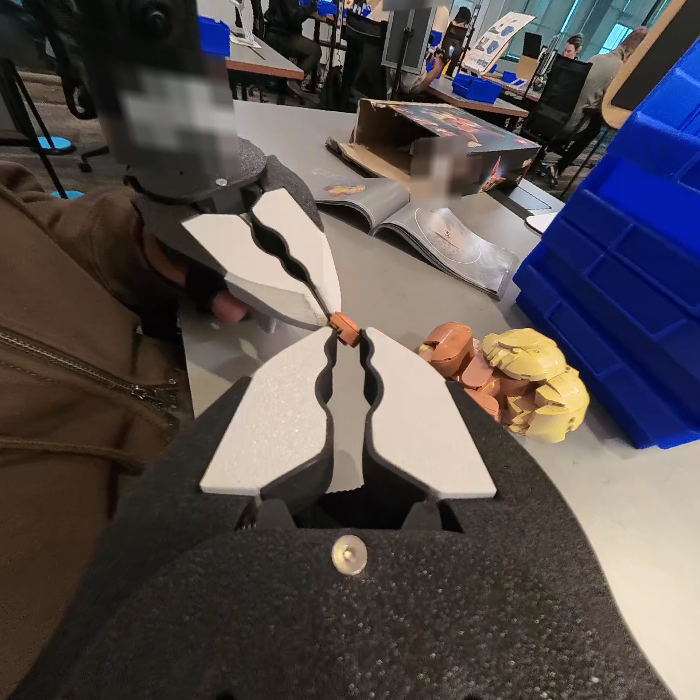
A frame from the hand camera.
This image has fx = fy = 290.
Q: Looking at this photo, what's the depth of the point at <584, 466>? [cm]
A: That's 22.6 centimetres.
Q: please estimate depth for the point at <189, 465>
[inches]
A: 2.7 inches from the camera.
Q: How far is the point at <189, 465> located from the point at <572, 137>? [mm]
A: roughly 4433 millimetres
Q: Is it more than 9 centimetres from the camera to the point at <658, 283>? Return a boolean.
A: True
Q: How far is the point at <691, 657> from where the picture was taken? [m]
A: The camera is 0.161 metres from the point at <691, 657>.
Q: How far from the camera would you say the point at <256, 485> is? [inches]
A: I'd estimate 2.5 inches.
